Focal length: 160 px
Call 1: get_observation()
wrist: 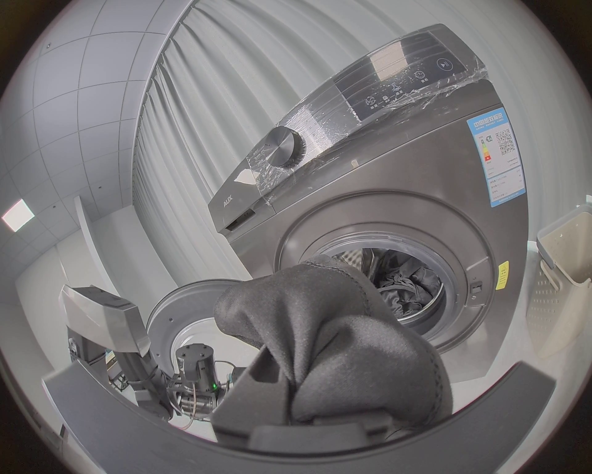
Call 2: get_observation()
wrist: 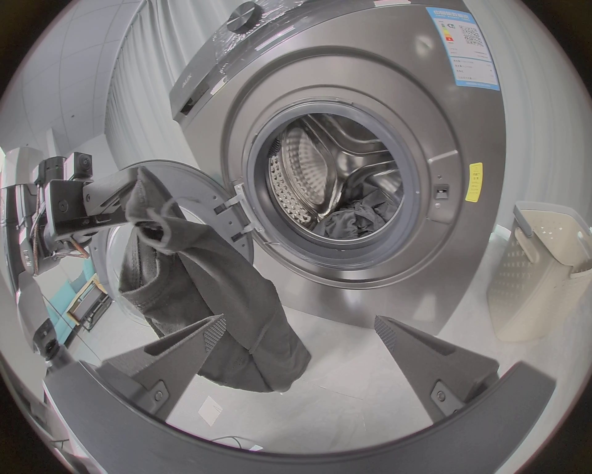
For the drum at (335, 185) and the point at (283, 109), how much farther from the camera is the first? 34.0 centimetres
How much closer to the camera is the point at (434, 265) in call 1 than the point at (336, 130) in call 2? 23.3 centimetres
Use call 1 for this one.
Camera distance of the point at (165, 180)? 144.9 centimetres
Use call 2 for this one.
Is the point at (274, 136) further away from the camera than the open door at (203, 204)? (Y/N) N
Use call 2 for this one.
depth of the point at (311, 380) 39.4 centimetres
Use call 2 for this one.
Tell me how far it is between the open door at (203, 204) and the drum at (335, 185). 42.3 centimetres
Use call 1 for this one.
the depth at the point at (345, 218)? 24.4 centimetres
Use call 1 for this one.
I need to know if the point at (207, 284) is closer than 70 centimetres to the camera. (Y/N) Y
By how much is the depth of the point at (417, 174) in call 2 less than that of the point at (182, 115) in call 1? 75.7 centimetres
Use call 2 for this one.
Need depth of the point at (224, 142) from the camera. 28.8 centimetres
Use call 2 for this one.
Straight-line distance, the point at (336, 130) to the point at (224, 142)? 33.2 centimetres
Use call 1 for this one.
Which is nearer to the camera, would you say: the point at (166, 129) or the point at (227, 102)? the point at (227, 102)
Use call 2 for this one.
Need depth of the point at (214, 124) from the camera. 26.4 centimetres
